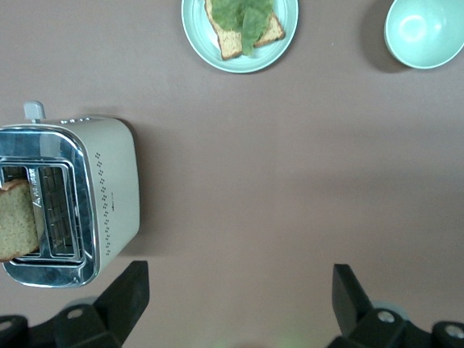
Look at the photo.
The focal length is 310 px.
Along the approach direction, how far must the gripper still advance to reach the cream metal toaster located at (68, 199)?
0.284 m along the approach axis.

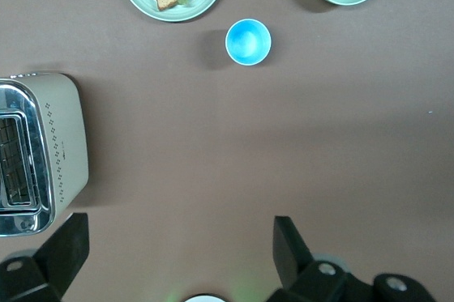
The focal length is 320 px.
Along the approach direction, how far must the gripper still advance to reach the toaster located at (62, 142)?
0.360 m along the approach axis.

